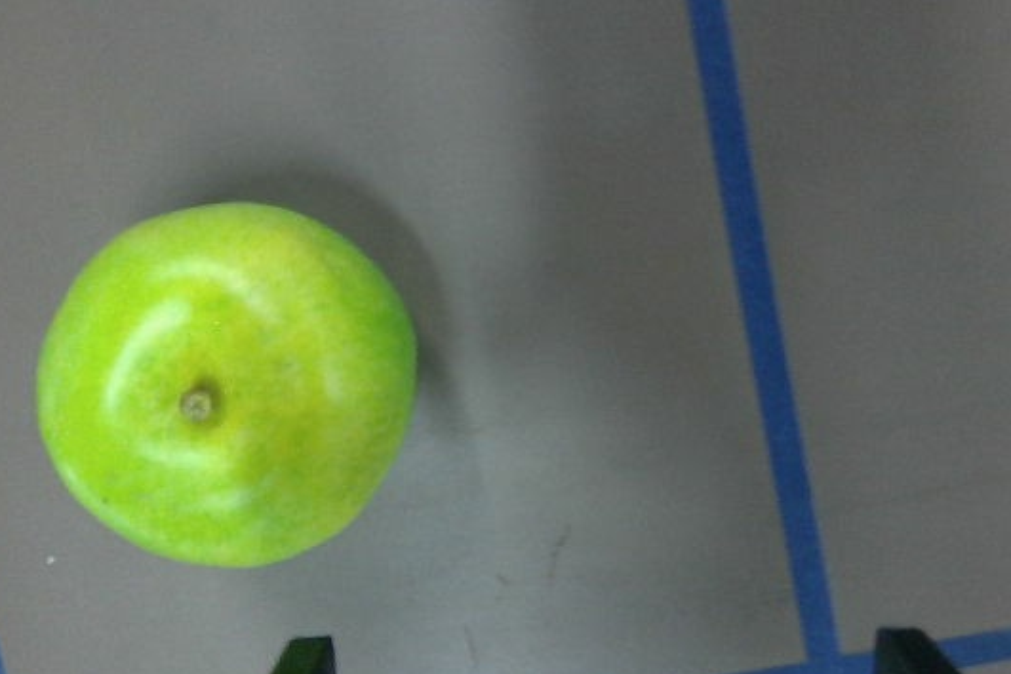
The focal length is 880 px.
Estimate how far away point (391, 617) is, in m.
0.247
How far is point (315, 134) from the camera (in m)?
0.230
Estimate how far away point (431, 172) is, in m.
0.231
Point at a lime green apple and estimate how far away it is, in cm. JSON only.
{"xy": [227, 385], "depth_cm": 18.9}
